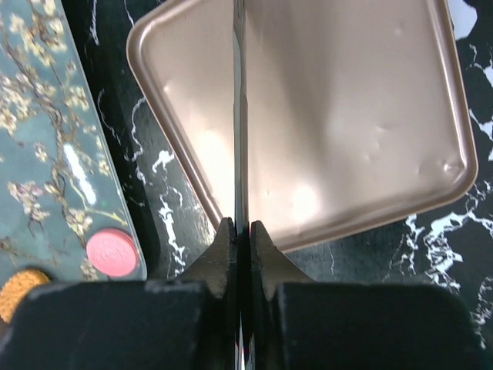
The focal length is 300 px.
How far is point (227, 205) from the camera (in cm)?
23.4
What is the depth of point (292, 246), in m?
0.24
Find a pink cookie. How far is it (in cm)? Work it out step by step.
Location: (112, 253)
Edges: (94, 234), (131, 271)
Span in pixels = sqrt((131 - 94)^2 + (271 - 234)^2) = 52 px
Physical span ≈ 4.4 cm
Depth = focal length * physical span / span in pixels = 300 * 4.4 / 52 = 25.4 cm
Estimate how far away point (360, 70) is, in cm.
19.0
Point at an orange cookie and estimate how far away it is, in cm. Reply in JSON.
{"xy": [28, 277], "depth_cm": 26.9}
